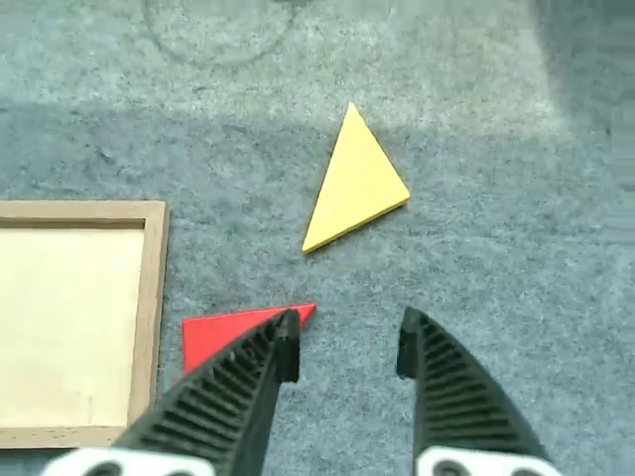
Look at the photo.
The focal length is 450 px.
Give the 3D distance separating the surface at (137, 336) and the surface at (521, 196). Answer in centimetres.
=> 21.8 centimetres
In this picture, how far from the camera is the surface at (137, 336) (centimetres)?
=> 21.7 centimetres
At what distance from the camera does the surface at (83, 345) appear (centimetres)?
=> 21.9 centimetres
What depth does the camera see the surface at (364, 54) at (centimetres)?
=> 28.3 centimetres
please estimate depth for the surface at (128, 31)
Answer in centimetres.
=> 27.9 centimetres
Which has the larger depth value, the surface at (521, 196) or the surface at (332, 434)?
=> The surface at (521, 196)
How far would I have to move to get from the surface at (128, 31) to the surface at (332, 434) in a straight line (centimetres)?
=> 26.4 centimetres
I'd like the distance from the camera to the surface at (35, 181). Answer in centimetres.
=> 24.5 centimetres
